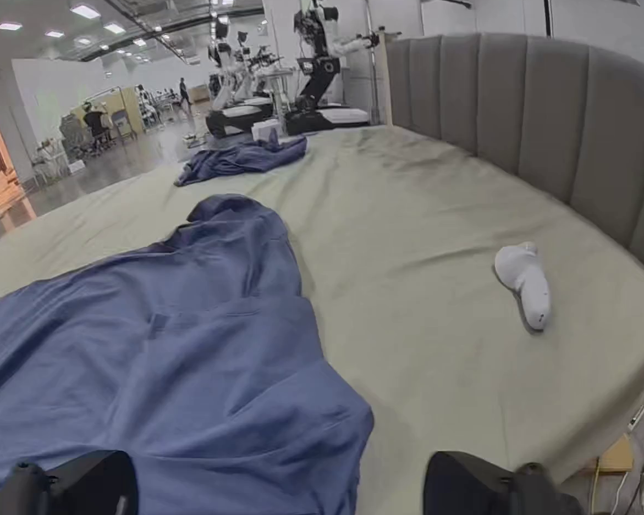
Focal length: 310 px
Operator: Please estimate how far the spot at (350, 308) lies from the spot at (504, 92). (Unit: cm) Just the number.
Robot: 70.5
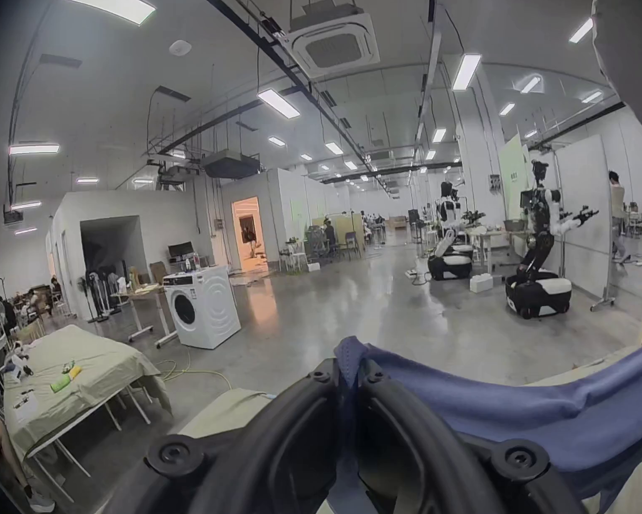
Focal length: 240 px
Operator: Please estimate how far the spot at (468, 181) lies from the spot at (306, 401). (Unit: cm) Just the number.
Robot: 632.8
